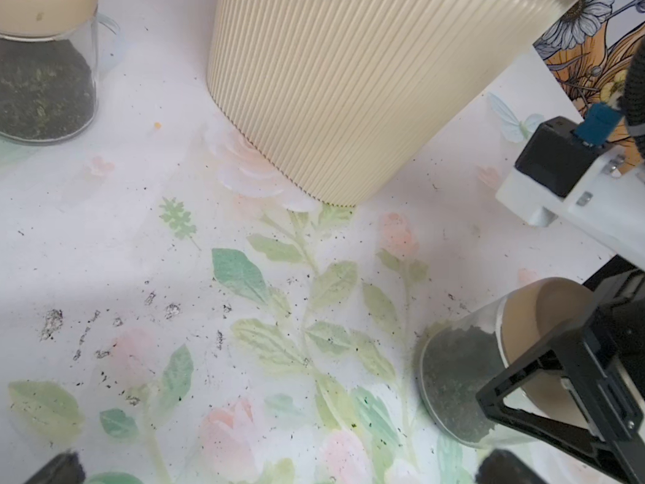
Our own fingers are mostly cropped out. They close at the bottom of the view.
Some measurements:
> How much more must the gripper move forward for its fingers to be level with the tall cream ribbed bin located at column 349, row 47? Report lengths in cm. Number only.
21.4
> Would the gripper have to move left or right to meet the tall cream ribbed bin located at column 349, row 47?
right
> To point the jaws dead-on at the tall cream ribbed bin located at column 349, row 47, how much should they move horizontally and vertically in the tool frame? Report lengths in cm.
right: 3.7 / up: 7.4
